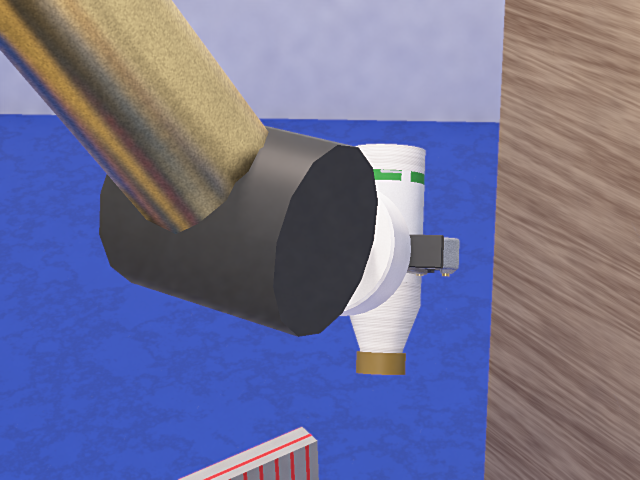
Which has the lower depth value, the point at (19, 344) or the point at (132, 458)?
the point at (132, 458)
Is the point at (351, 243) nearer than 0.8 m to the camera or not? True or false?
true
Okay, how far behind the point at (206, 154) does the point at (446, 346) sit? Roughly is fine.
2.3 m
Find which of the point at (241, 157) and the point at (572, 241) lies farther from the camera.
the point at (572, 241)
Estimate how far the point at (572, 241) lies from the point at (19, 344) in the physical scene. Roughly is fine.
1.5 m
